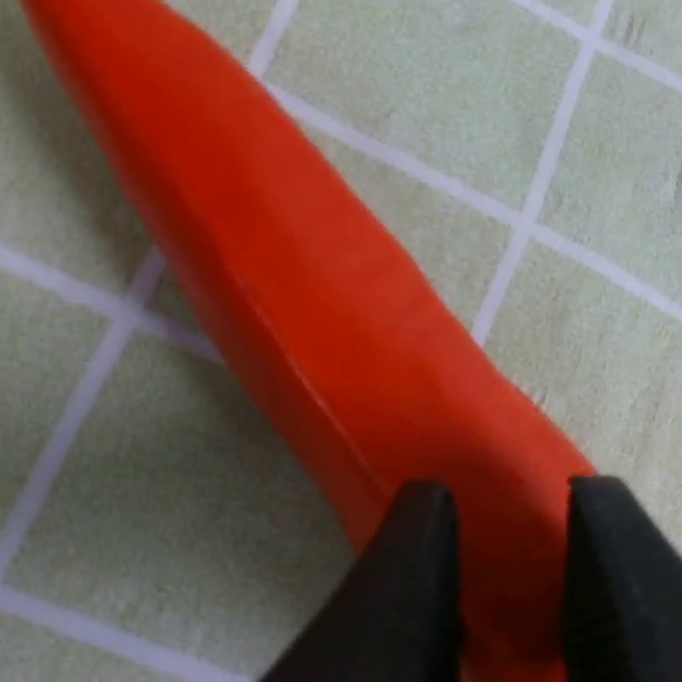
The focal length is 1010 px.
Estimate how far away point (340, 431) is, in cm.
11.7
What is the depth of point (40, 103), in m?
0.140
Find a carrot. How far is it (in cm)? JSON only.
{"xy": [378, 387], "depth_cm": 11.9}
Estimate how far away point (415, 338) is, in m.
0.124
